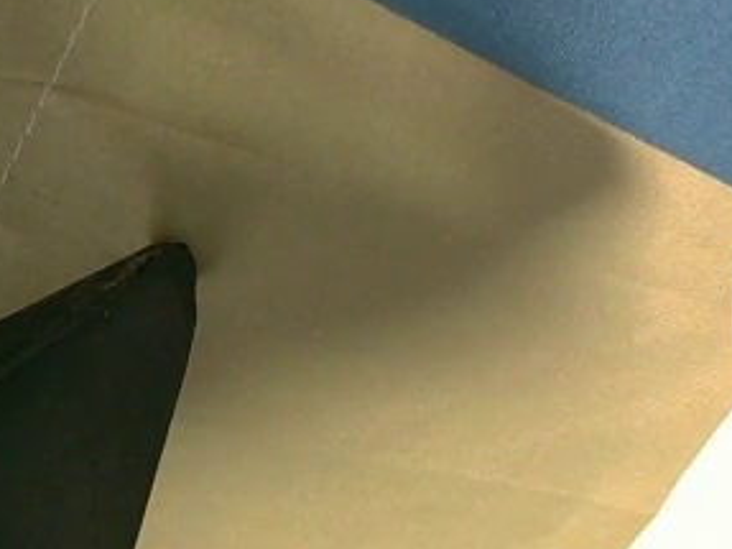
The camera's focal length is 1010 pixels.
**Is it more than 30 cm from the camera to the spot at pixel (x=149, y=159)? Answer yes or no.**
no

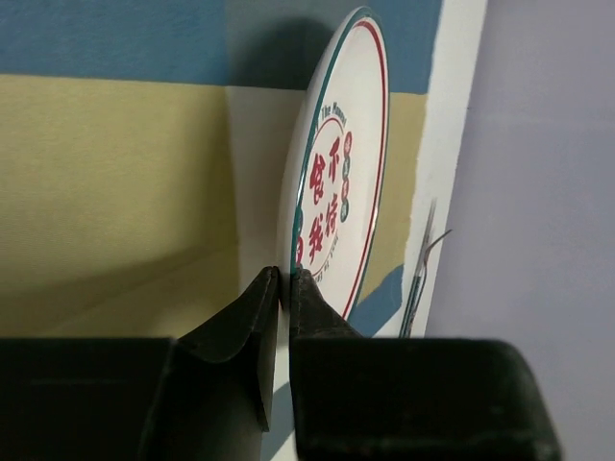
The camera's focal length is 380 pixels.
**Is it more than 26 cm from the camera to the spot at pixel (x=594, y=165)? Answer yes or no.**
yes

